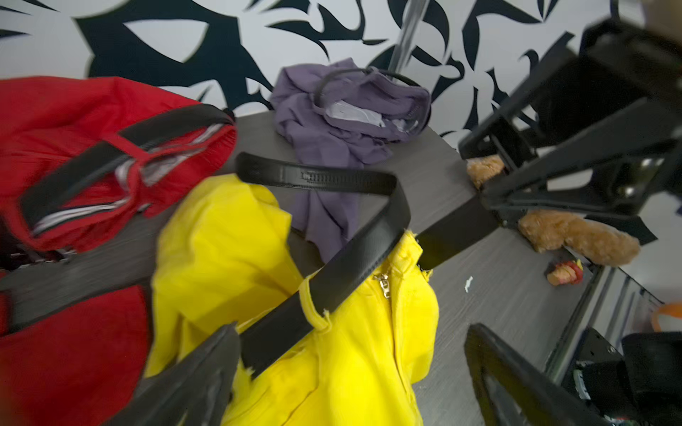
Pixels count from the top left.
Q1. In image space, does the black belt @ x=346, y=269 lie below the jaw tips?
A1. no

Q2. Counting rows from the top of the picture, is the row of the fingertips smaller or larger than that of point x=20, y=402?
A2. smaller

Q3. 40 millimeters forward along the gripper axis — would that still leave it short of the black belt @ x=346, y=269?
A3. yes

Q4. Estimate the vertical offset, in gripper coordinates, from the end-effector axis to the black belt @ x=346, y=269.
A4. 51 millimeters down

